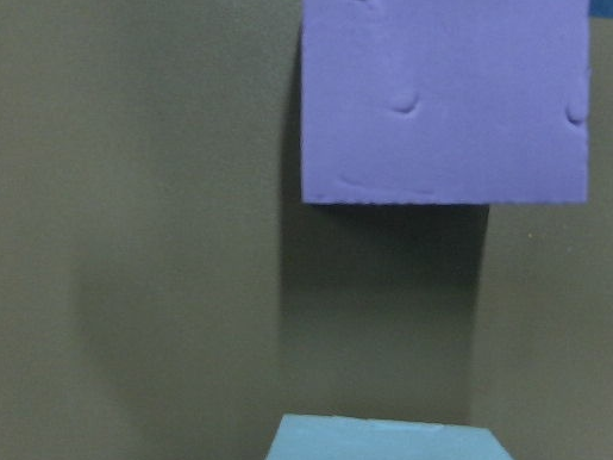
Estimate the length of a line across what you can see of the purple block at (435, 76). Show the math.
Actual size ≈ 6.1 cm
Edge pixels: (302, 76), (588, 76)
Size in the image = 588 - 302 = 286 px
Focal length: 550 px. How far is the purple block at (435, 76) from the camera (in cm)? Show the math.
Distance from the camera = focal length · actual size / size in the image = 550 · 6.1 / 286 = 11.7 cm
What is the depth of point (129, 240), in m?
0.170
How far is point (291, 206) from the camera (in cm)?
17.3
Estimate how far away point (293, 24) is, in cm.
17.0
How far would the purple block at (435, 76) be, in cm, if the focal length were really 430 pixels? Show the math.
Distance from the camera = focal length · actual size / size in the image = 430 · 6.1 / 286 = 9.2 cm
